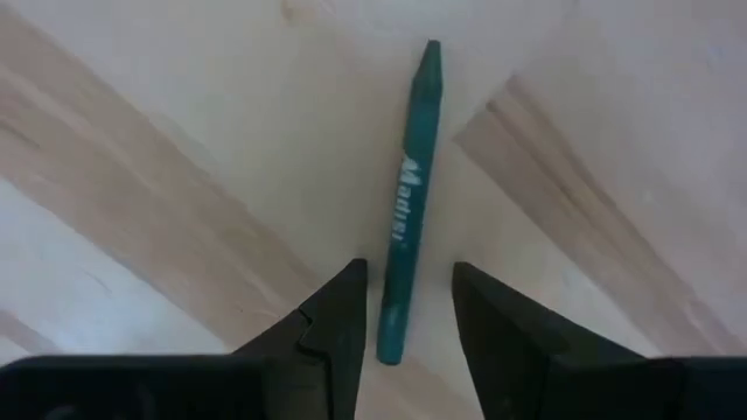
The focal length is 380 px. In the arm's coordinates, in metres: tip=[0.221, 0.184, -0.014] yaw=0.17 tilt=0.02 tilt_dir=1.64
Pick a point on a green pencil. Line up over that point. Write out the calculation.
Green pencil: pixel (406, 210)
Where the gripper would land: (412, 278)
Offset right in the image ≈ -0.002 m
Offset up in the image ≈ 0.022 m
Image right, in the arm's axes = (cos(yaw), sin(yaw)) = (cos(0.17), sin(0.17)) = (0.986, 0.169)
Image up, in the arm's axes = (-sin(yaw), cos(yaw)) = (-0.169, 0.986)
Move = offset right × image right + offset up × image up = -0.002 × (0.986, 0.169) + 0.022 × (-0.169, 0.986) = (-0.006, 0.021) m
Goal = tip + move = (0.221, 0.184) + (-0.006, 0.021) = (0.215, 0.205) m
Distance to move = √((-0.006)² + 0.021²) = 0.022 m
Lined up already (within 0.02 m)? 0.022 ≥ 0.02, so no
